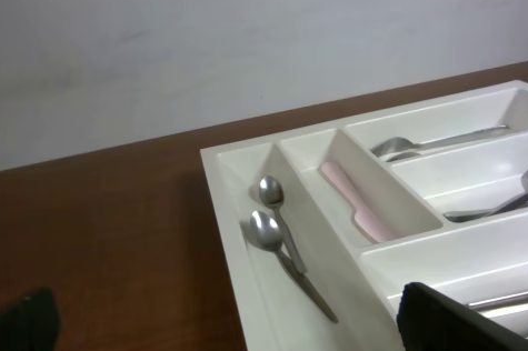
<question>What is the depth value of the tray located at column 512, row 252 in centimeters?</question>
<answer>approx. 29.0 cm</answer>
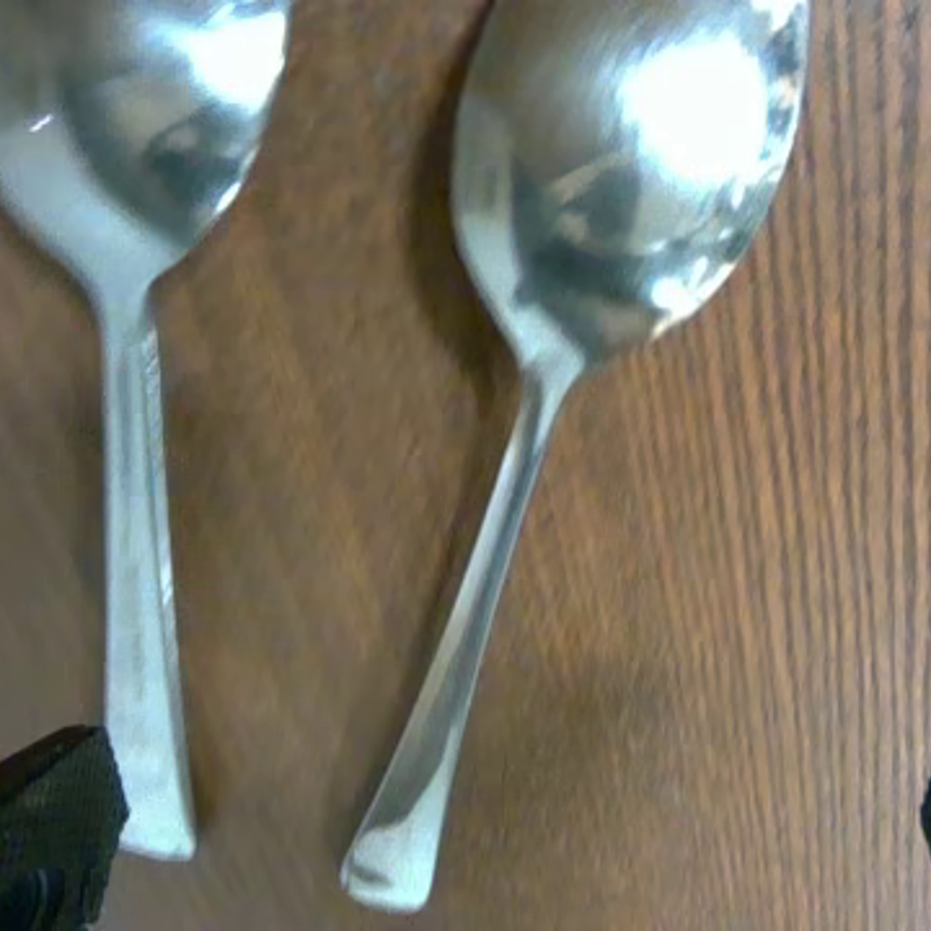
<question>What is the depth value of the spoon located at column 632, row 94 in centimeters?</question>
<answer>approx. 10.7 cm</answer>
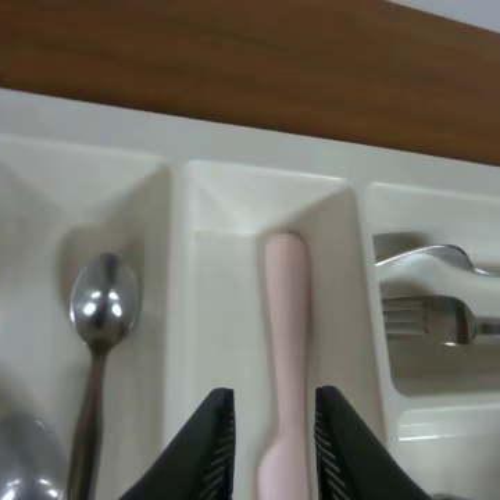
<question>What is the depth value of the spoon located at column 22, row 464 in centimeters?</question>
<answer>approx. 15.2 cm</answer>
